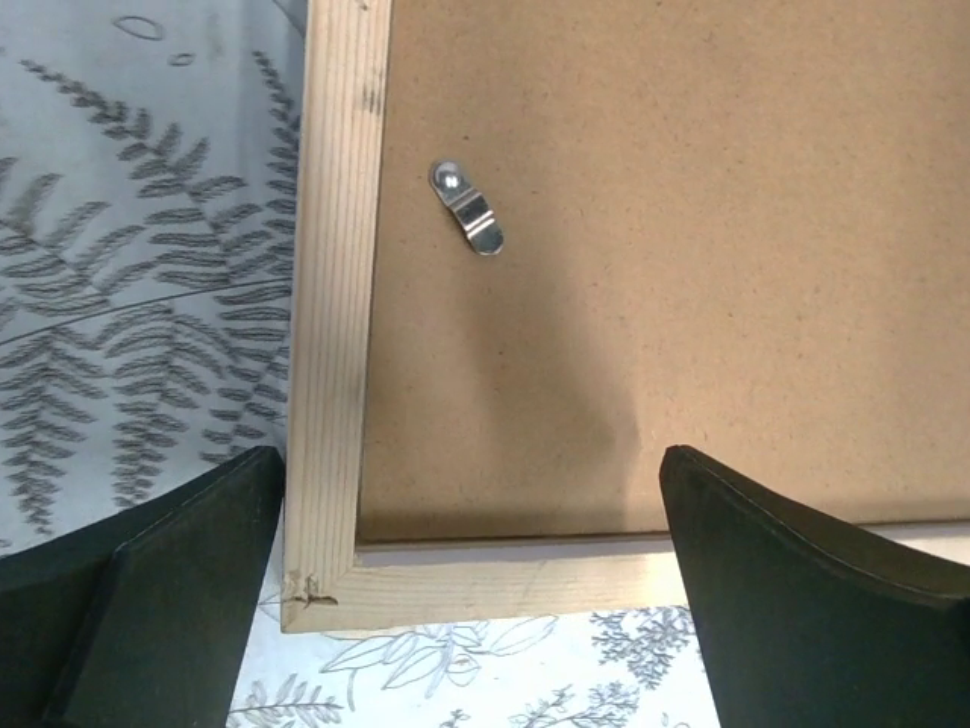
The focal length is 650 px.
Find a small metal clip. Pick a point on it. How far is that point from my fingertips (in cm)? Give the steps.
Where the fingertips would meet: pixel (475, 453), depth ≈ 14.9 cm
Small metal clip: pixel (461, 197), depth ≈ 14.6 cm
Forward = object depth − fingertip depth = 14.6 − 14.9 = -0.3 cm
Right of the fingertips ≈ -0.3 cm
Down from the fingertips ≈ -5.7 cm
Distance = √(forward² + right² + down²) = √((-0.3)² + (-0.3)² + (-5.7)²) = 5.7 cm
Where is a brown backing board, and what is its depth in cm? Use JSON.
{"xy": [801, 287], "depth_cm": 17.5}
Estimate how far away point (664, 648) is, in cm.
19.4
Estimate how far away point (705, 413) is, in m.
0.173
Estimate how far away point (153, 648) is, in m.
0.088
